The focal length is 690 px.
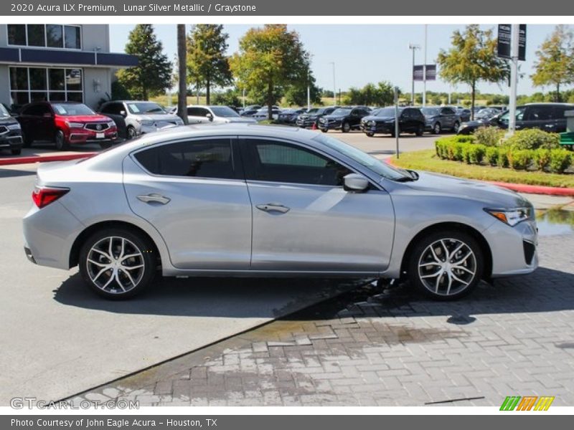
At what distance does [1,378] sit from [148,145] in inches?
102

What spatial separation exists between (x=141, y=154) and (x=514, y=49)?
58.0ft

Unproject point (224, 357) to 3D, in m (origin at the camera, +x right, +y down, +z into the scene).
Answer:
(-0.47, 1.06, 5.14)

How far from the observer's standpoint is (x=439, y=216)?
20.4 ft

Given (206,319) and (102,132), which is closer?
(206,319)

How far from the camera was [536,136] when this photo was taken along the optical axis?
16656 mm

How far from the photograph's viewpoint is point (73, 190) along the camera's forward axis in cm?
632

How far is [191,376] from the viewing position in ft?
15.7

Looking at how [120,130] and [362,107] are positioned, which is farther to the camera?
[362,107]

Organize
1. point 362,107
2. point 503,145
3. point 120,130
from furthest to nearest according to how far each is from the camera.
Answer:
point 362,107 → point 120,130 → point 503,145

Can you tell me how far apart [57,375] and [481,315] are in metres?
3.59

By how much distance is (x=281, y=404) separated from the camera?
4340 mm

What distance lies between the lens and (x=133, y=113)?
26250mm

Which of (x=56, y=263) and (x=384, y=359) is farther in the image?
(x=56, y=263)

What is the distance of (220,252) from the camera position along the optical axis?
20.6 ft

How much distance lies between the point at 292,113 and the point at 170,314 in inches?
1736

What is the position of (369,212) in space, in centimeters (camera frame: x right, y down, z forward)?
(75, -2, 623)

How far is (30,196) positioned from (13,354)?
27.2 ft

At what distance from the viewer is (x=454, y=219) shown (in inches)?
246

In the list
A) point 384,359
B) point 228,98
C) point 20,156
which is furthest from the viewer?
point 228,98

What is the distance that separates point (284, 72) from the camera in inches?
1708

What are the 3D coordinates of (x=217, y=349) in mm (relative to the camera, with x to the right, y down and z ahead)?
(-538, 1034, 5301)

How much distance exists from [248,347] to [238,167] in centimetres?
180
